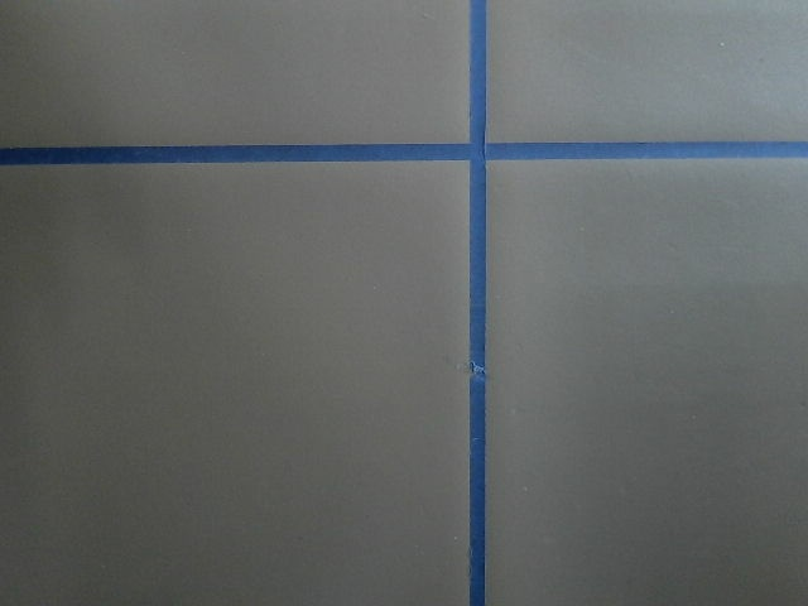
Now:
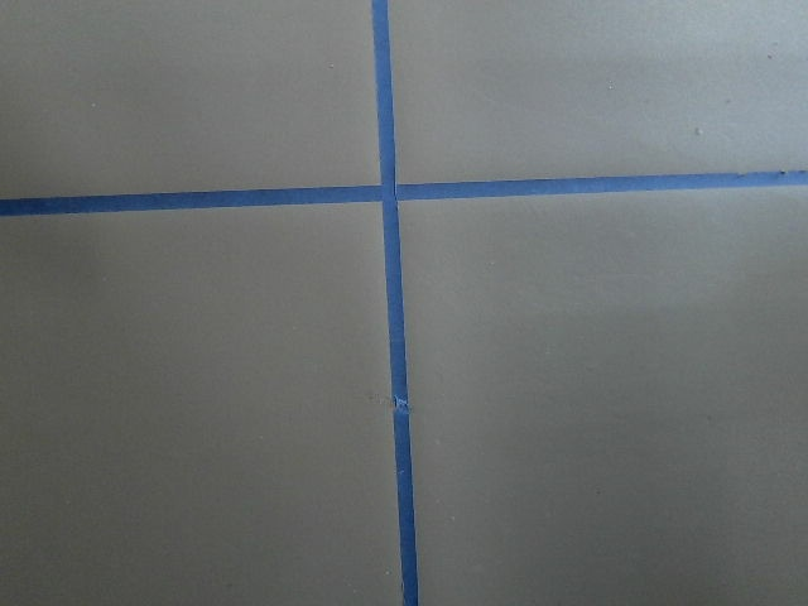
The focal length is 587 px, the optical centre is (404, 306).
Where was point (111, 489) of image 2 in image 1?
[191, 436]
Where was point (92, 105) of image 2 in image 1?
[183, 53]
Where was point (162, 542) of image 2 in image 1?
[237, 491]
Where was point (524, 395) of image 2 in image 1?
[607, 369]
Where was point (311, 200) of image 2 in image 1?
[397, 156]
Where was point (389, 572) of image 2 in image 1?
[457, 537]
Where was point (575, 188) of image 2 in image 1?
[675, 153]
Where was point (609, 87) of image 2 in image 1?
[720, 44]
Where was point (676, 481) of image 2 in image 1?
[762, 467]
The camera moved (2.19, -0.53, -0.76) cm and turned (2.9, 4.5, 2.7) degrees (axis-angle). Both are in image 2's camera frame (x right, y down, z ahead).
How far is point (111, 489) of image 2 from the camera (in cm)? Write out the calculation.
Match in image 1: (191, 436)
Lens distortion: small
Without the rotation = (191, 436) rotated by (-2.9, -4.5, -2.7) degrees = (141, 484)
Parallax in x = 141 - 111 = 30 px
Pixels from centre = 141 - 404 = -263 px
Depth = (focal length * move right - pixels from centre * move ahead) / parallax = (587 * 2.19 - (-263) * (-0.76)) / 30 = (1285.53 - 199.88) / 30 = 1085.65 / 30 = 36.2 cm
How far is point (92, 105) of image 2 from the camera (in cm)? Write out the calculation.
Match in image 1: (183, 53)
Lens distortion: small
Without the rotation = (183, 53) rotated by (-2.9, -4.5, -2.7) degrees = (122, 91)
Parallax in x = 122 - 92 = 30 px
Pixels from centre = 122 - 404 = -282 px
Depth = (focal length * move right - pixels from centre * move ahead) / parallax = (587 * 2.19 - (-282) * (-0.76)) / 30 = (1285.53 - 214.32) / 30 = 1071.21 / 30 = 35.7 cm
